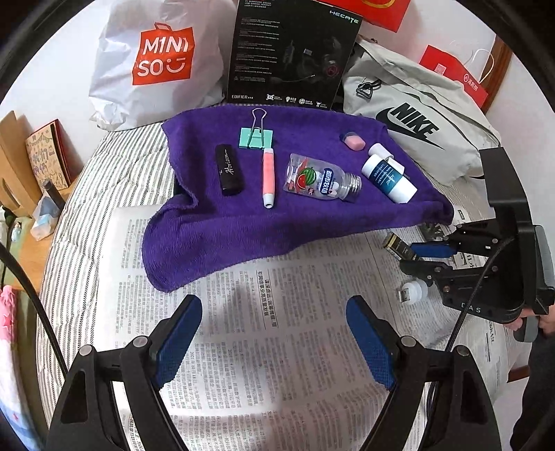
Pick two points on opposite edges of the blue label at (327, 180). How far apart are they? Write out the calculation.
Physical size ≈ 2.8 cm
Endpoints: (324, 195), (330, 168)
Size in the image = √((330 - 324)² + (195 - 168)²) = 28 px
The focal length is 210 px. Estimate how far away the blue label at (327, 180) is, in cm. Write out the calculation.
Depth = focal length × physical size / size in the image = 210 × 2.8 / 28 = 21.0 cm
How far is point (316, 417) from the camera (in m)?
0.11
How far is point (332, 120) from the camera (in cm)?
30.1
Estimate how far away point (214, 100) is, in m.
0.31
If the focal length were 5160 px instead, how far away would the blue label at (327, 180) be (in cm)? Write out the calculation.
Depth = focal length × physical size / size in the image = 5160 × 2.8 / 28 = 516.0 cm
